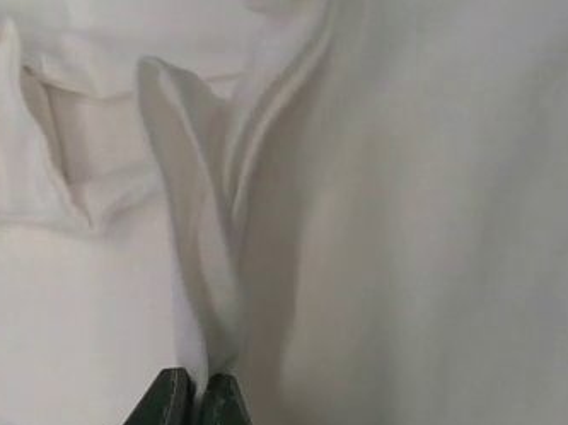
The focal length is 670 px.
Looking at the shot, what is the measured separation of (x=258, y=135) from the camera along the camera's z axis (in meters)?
0.177

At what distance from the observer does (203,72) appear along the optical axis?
227 millimetres

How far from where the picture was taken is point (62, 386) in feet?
0.805

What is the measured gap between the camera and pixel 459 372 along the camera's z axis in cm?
19.5

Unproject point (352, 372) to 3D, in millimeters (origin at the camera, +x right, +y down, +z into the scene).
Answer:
(20, 47, 192)

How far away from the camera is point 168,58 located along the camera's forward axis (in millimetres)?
230

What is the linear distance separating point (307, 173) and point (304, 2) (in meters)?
0.046

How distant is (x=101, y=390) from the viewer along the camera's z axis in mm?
240

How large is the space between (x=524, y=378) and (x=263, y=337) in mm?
77

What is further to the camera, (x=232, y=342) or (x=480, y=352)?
(x=480, y=352)

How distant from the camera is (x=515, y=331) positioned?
194 mm

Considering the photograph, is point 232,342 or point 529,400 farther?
point 529,400

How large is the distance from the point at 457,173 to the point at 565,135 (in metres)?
0.030

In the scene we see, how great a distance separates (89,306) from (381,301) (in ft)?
0.365

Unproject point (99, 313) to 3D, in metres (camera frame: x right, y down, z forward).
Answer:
(-0.068, 0.037, 0.240)

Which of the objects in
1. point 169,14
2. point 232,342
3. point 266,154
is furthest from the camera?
point 169,14

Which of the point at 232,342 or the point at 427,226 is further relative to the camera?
the point at 427,226

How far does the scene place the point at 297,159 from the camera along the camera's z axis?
18.9cm

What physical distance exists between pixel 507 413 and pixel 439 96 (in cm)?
9.4

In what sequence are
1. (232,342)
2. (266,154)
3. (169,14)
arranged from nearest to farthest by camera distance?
(232,342), (266,154), (169,14)

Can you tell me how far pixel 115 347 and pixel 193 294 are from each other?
107 mm

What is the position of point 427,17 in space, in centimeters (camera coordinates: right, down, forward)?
(4.0, -5.4, 19.5)

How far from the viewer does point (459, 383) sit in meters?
0.195
